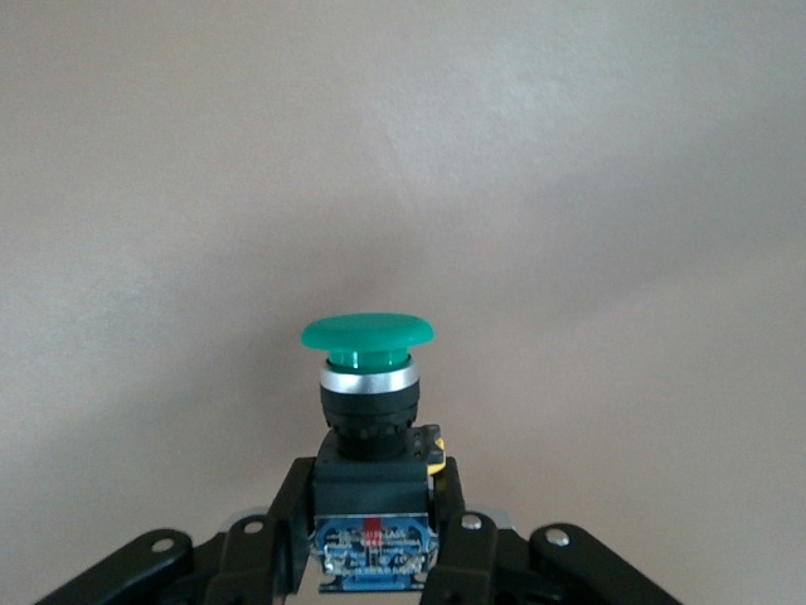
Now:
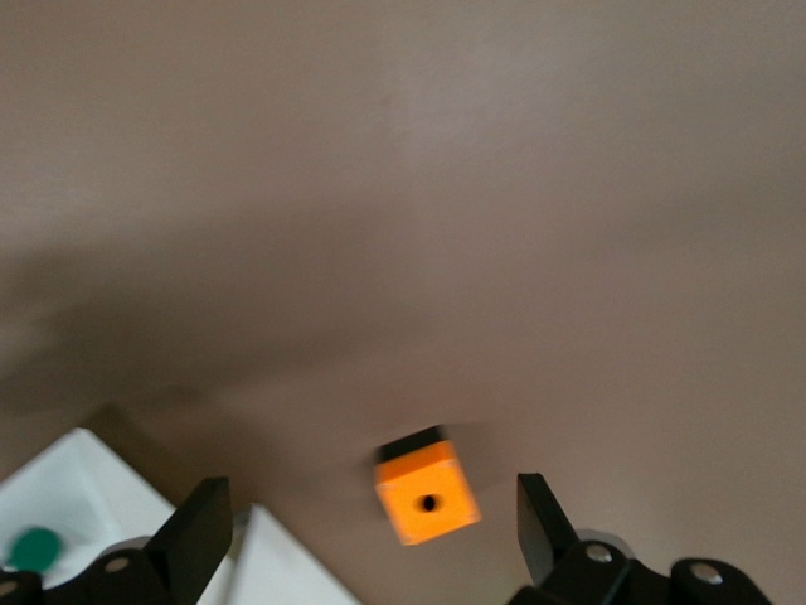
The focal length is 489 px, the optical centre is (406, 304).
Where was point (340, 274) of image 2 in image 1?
hidden
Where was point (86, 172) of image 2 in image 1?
out of view
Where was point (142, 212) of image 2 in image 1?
[83, 418]
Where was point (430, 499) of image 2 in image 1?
out of view
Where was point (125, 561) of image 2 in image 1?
on the gripper
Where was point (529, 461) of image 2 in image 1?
out of view
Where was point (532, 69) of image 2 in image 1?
[586, 117]
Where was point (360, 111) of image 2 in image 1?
[346, 229]
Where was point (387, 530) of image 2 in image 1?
out of view
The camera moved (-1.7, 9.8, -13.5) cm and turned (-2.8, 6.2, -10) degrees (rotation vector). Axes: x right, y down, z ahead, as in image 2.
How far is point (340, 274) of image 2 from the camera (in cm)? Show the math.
Same point in image 1: hidden, so can't triangulate
Depth by eye ≈ 45.2 cm
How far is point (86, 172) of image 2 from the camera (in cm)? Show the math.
Same point in image 1: out of view, so can't triangulate
Depth by eye ≈ 40.6 cm
